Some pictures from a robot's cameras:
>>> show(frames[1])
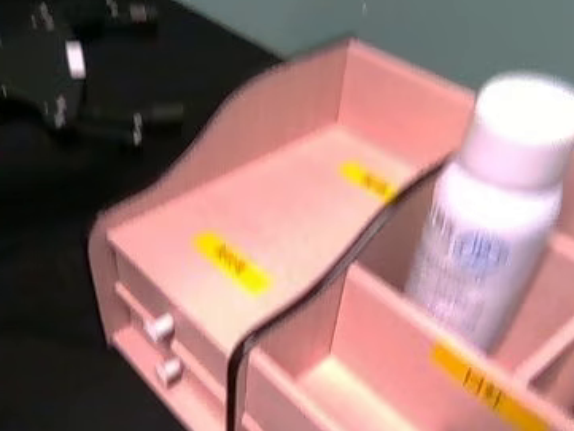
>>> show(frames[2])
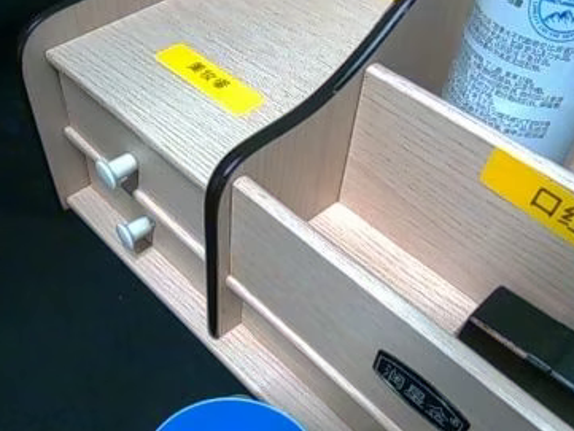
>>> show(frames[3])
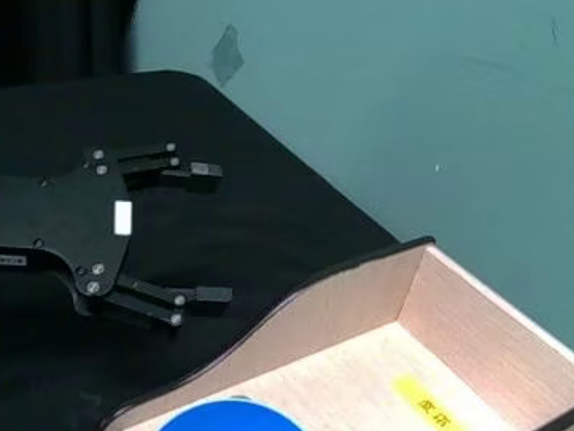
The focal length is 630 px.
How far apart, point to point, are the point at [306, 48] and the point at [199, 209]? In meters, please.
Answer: 0.204
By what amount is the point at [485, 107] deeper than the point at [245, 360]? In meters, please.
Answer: 0.204
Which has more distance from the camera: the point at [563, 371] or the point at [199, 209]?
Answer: point at [199, 209]
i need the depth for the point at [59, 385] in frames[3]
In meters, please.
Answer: 0.381
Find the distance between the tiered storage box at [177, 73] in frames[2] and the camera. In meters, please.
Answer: 0.239
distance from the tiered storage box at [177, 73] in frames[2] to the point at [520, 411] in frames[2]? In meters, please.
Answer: 0.165
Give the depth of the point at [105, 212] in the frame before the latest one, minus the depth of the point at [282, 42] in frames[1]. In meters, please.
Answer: -0.398
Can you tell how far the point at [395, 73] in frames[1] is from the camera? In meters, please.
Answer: 0.366
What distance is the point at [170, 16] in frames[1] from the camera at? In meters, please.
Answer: 0.747
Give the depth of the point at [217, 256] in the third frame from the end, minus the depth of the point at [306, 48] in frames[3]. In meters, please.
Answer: -0.345
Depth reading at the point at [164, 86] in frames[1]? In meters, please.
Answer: 0.621
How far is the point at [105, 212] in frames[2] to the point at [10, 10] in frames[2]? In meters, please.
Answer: 0.221
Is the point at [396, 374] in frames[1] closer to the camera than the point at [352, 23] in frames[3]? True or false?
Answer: true
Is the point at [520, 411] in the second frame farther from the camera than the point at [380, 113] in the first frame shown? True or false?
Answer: false
